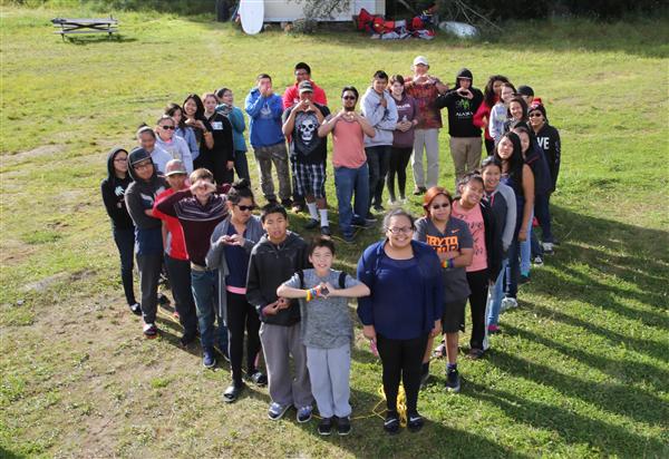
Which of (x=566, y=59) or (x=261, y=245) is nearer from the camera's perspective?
(x=261, y=245)

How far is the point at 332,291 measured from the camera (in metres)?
4.62

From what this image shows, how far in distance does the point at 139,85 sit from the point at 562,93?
39.0 ft

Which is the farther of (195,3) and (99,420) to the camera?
(195,3)

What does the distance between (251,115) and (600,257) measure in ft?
16.4

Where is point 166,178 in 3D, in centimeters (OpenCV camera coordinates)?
(-162, -49, 612)

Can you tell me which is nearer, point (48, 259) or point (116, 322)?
point (116, 322)

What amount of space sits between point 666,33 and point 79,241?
2208cm

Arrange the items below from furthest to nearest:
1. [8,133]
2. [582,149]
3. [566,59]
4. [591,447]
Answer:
[566,59] > [8,133] > [582,149] > [591,447]

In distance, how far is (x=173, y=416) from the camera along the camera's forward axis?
543 centimetres

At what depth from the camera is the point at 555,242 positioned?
8320 mm

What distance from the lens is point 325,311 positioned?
478cm

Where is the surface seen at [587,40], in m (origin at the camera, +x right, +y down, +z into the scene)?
(9.06, -6.78, 22.73)

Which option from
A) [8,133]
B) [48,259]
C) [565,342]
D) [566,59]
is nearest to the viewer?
[565,342]

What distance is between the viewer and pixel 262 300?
5.01 m

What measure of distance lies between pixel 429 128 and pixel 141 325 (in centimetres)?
508

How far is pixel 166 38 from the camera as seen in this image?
26.7 m

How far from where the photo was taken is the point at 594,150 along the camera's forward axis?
11.8 m

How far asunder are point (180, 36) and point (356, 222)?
69.7 ft

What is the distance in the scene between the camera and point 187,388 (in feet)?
19.1

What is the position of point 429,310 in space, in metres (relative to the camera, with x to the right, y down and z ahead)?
(0.70, 0.59, 4.65)

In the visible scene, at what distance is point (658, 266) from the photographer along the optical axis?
7598 mm

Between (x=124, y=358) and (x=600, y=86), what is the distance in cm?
1457
